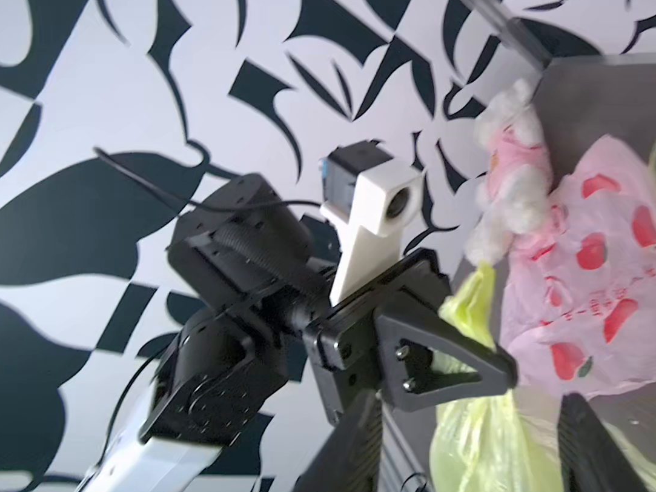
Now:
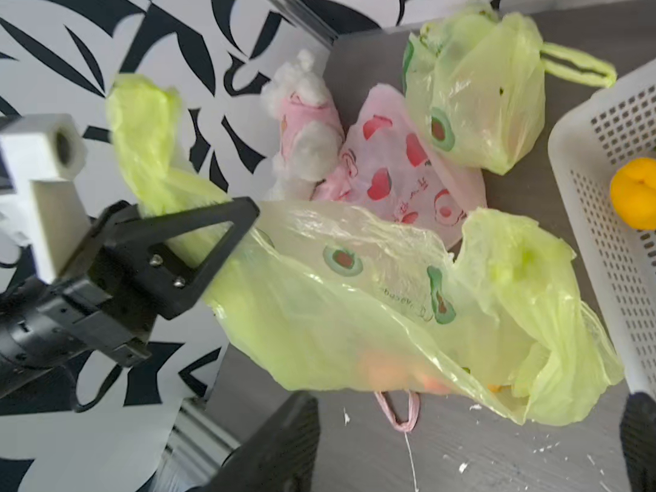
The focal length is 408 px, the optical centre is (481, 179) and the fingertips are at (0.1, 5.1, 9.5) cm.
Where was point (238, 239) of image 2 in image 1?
[480, 395]
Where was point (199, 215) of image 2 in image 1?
[463, 347]
